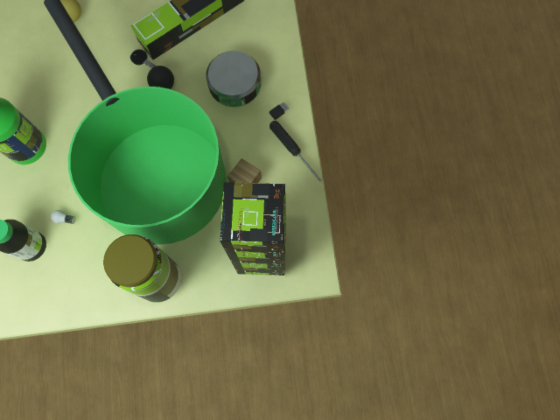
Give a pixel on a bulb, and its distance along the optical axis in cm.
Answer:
[62,217], 79.0 cm

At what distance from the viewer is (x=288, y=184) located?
0.82 m

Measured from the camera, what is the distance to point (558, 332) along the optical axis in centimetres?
141.2

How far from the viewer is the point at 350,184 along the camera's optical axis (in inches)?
60.43

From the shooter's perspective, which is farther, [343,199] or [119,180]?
[343,199]

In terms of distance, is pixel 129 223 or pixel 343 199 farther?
pixel 343 199

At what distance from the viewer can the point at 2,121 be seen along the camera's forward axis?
73.0 centimetres

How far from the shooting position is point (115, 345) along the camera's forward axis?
142.0 cm

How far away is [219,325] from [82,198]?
0.80 meters

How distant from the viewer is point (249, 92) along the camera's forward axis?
826 millimetres

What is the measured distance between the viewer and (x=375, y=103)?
1604mm

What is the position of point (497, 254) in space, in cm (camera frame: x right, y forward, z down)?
(59.6, 147.2, 12.1)

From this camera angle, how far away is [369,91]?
5.301ft

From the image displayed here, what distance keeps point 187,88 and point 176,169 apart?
140 millimetres

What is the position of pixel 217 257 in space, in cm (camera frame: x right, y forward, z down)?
(-9.2, 78.8, 7.0)

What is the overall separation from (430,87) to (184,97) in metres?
1.08

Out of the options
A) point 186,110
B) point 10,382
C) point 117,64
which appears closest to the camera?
point 186,110

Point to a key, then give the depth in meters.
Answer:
[141, 58], 0.879 meters

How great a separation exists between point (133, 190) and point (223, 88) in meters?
0.21
